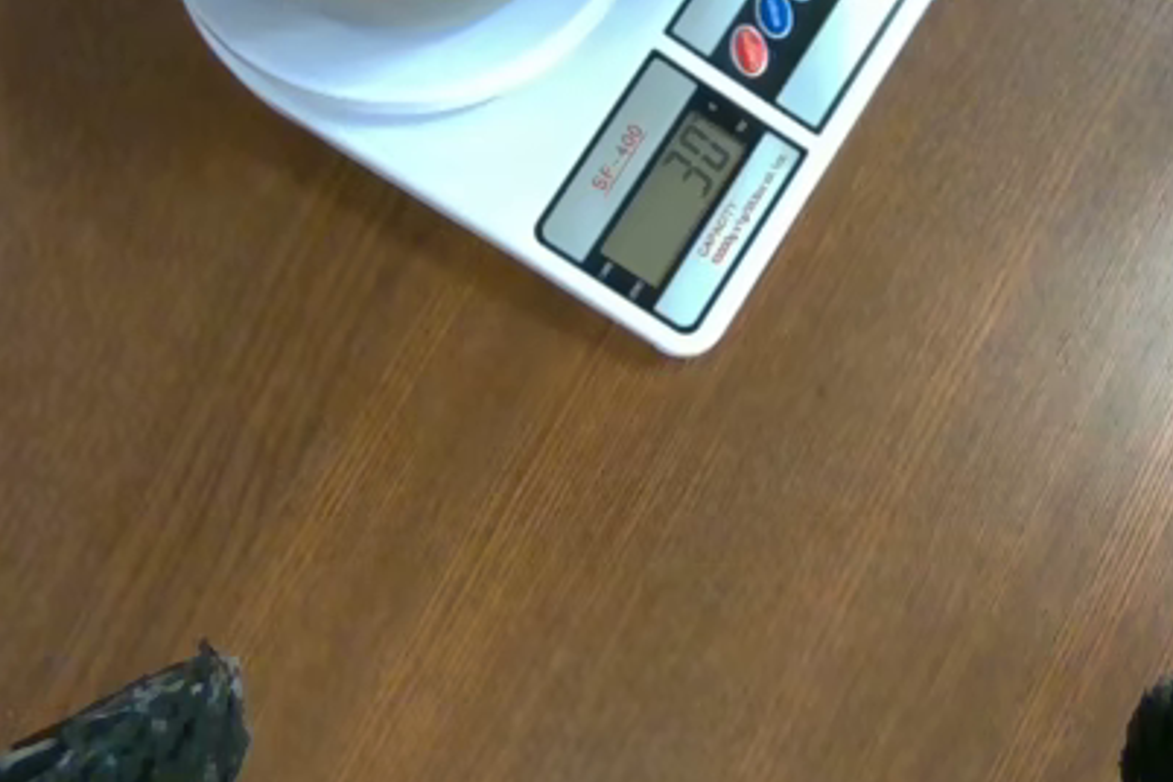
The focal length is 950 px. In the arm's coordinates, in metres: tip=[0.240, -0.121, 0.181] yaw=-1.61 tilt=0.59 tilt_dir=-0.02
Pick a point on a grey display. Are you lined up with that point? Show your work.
Grey display: pixel (675, 185)
Where the gripper would land: (700, 588)
Offset right in the image ~ -0.010 m
Offset up in the image ~ 0.118 m
Image right, in the arm's axes = (cos(yaw), sin(yaw)) = (cos(-1.61), sin(-1.61)) = (-0.039, -0.999)
Image up, in the arm's axes = (-sin(yaw), cos(yaw)) = (0.999, -0.039)
Move = offset right * image right + offset up * image up = -0.010 * (-0.039, -0.999) + 0.118 * (0.999, -0.039) = (0.118, 0.005) m
Goal = tip + move = (0.240, -0.121) + (0.118, 0.005) = (0.358, -0.116) m
Length of the move = sqrt(0.118**2 + 0.005**2) = 0.118 m
Lined up (within 0.02 m)? 0.118 >= 0.02, so no
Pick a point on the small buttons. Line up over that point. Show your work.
Small buttons: pixel (768, 16)
Where the gripper would land: (700, 588)
Offset right in the image ~ 0.018 m
Offset up in the image ~ 0.172 m
Image right, in the arm's axes = (cos(yaw), sin(yaw)) = (cos(-1.61), sin(-1.61)) = (-0.039, -0.999)
Image up, in the arm's axes = (-sin(yaw), cos(yaw)) = (0.999, -0.039)
Move = offset right * image right + offset up * image up = 0.018 * (-0.039, -0.999) + 0.172 * (0.999, -0.039) = (0.171, -0.025) m
Goal = tip + move = (0.240, -0.121) + (0.171, -0.025) = (0.411, -0.146) m
Length of the move = sqrt(0.171**2 + (-0.025)**2) = 0.173 m
Lined up already (within 0.02 m)? 0.173 >= 0.02, so no
